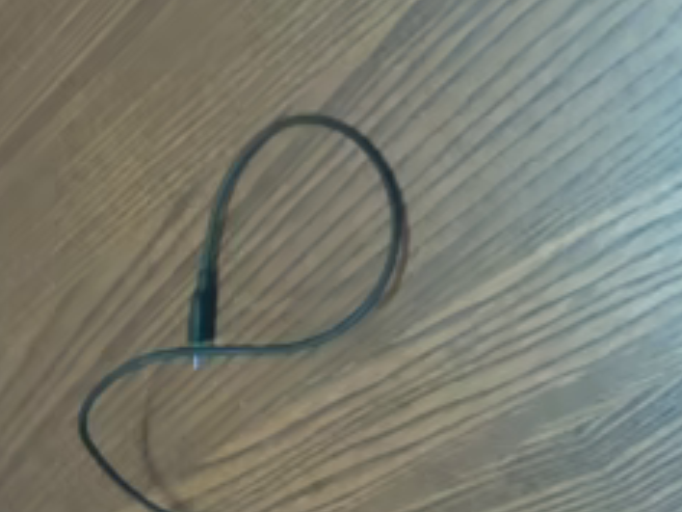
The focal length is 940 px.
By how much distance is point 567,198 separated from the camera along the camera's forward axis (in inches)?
15.16

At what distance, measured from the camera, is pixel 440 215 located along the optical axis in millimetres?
416

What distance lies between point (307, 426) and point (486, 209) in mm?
146

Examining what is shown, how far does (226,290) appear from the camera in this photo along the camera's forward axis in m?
0.484

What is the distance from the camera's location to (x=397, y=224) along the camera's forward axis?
16.85 inches

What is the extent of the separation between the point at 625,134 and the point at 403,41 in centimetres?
10.8

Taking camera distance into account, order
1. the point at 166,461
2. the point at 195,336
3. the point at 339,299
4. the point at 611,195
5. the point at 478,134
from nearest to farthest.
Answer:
the point at 611,195, the point at 478,134, the point at 339,299, the point at 195,336, the point at 166,461

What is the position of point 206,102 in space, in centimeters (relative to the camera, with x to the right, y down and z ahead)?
(-6.6, -7.7, 47.4)

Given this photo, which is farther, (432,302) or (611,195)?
(432,302)

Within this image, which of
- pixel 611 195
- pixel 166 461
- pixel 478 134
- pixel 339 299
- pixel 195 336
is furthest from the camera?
pixel 166 461

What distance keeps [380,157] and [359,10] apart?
0.068 m

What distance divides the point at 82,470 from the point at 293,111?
25.1 cm

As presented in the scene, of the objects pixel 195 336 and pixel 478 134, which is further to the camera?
pixel 195 336

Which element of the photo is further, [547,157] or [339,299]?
[339,299]

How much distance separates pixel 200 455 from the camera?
1.666 feet

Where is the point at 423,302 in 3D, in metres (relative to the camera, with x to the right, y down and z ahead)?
(0.038, 0.021, 0.427)

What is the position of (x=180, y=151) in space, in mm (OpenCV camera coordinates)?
(-81, -54, 487)

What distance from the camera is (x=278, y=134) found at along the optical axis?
17.88 inches

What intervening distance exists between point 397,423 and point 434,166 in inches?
4.82

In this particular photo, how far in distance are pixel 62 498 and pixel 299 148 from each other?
26.7 cm

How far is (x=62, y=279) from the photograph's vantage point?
1.778 ft

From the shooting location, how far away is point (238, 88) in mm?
463

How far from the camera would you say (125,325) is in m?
0.522
